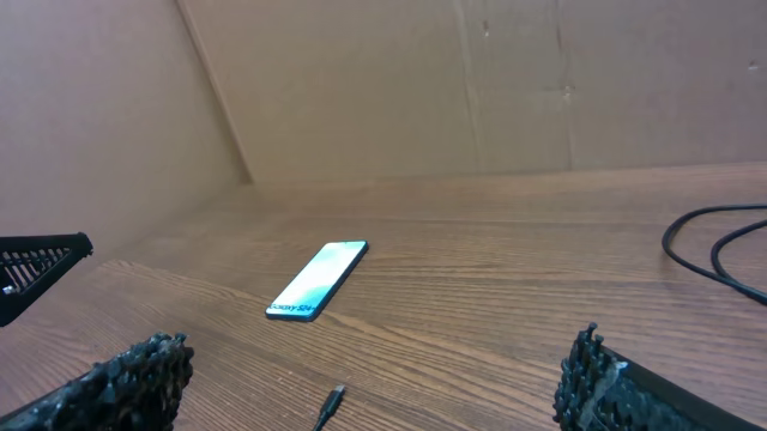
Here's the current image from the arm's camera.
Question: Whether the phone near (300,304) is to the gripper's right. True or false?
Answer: false

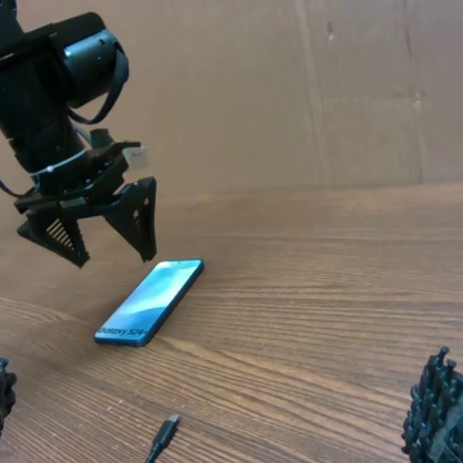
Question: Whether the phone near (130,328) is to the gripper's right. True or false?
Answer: false

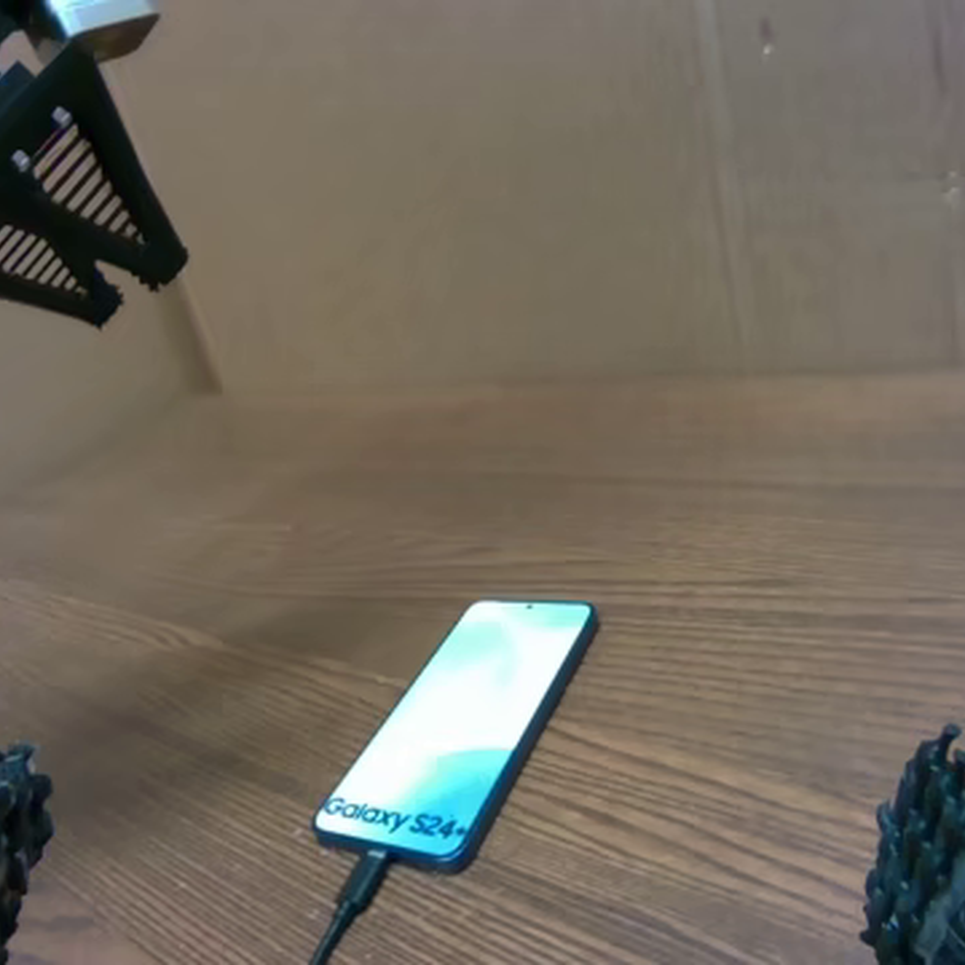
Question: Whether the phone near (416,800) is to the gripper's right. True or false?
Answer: false

